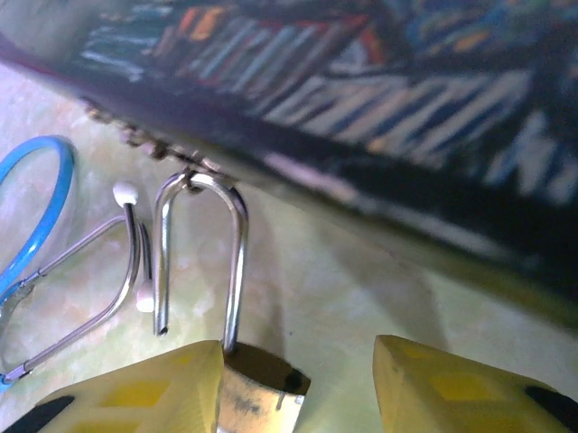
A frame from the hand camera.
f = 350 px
Estimate the distance from the camera to the blue tube at (62, 185). In millimeters, please. Approximately 231 mm.
the surface at (107, 308) or the surface at (265, 260) nearer to camera The surface at (265, 260) is in front.
What's the z-distance of the surface at (413, 417) from the camera? In millimeters, please. Approximately 65 mm.
The surface at (20, 409) vs the surface at (474, 356): is the first one farther from the camera? Yes.
Tell me the distance from the viewpoint to the surface at (434, 391). In millimeters, please. 65 mm.
